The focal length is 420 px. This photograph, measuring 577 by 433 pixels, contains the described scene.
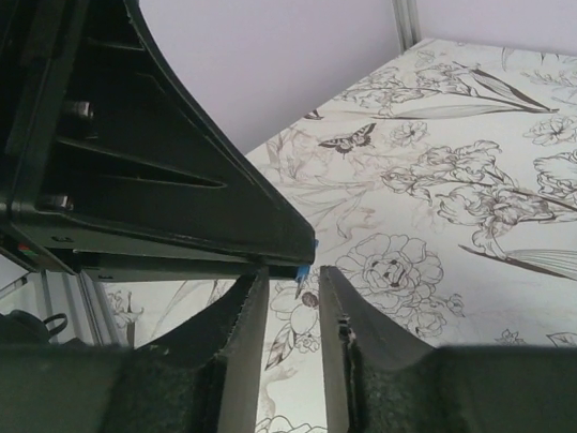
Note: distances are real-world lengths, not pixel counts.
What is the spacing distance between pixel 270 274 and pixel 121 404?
0.111 metres

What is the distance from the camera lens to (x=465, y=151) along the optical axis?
51.2 cm

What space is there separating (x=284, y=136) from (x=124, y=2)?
0.559 m

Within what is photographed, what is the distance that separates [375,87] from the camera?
709 mm

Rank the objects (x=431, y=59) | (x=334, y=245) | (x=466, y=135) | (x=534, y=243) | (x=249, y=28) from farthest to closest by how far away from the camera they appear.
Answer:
(x=431, y=59) > (x=249, y=28) > (x=466, y=135) > (x=334, y=245) > (x=534, y=243)

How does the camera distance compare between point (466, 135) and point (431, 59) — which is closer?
point (466, 135)

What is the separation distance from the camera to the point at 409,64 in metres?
0.732

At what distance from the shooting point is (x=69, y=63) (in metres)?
0.120

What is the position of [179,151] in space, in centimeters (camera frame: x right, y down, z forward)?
(-3.5, -2.0, 13.4)

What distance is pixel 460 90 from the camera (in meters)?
0.613

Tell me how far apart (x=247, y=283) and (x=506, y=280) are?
323 mm

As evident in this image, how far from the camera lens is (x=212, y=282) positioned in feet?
1.629

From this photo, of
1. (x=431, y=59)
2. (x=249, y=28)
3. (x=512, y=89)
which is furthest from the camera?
(x=431, y=59)

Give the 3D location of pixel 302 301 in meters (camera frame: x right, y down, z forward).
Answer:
(0.014, 0.087, 0.430)

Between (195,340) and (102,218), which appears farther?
(102,218)

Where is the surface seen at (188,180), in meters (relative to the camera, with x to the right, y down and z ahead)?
(-0.031, -0.011, 0.132)

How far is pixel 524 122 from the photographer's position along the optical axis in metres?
0.512

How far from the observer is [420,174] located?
511mm

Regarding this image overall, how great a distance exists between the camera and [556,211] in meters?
0.401

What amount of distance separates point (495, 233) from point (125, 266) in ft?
1.211

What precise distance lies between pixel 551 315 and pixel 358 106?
44.8cm

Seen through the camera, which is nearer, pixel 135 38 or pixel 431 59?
pixel 135 38

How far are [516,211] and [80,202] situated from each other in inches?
16.33
